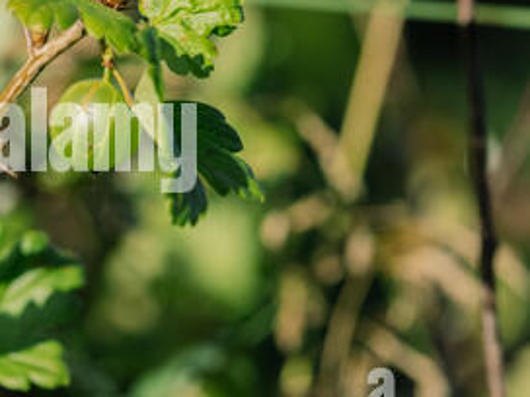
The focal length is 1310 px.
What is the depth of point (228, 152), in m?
0.25
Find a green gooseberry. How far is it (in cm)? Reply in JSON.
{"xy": [94, 127], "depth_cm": 23.9}
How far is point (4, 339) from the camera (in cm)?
28.6
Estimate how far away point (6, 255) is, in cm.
29.2
